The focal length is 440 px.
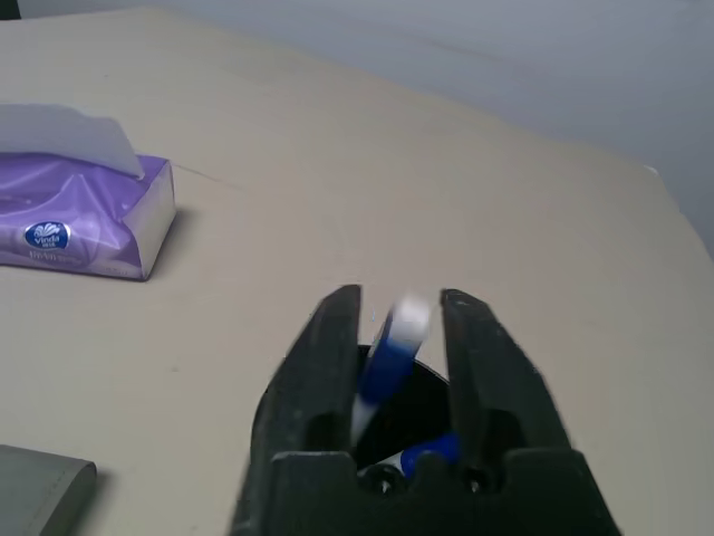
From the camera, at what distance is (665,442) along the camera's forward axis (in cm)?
32.3

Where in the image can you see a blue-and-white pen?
[385, 362]

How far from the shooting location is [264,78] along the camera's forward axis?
0.773 m

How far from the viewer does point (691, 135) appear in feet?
3.834

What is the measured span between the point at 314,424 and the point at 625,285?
0.518 meters

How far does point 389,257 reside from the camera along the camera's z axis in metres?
0.431

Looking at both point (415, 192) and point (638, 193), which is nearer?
point (415, 192)

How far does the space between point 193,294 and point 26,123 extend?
156mm

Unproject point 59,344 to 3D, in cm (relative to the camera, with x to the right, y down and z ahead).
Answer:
(-18.9, 5.1, 27.6)

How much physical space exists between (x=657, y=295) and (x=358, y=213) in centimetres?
34.7

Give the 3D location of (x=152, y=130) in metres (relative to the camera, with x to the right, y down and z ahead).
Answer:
(-0.246, -0.164, 0.528)

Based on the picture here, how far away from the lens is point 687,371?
1.294 feet

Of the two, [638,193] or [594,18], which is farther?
[594,18]

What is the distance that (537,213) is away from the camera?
1.918 ft

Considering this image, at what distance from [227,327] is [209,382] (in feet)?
0.158

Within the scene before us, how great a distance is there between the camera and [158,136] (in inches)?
20.45

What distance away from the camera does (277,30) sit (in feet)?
4.535

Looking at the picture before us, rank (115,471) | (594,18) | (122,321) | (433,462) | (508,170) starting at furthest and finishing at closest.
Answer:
(594,18), (508,170), (122,321), (115,471), (433,462)
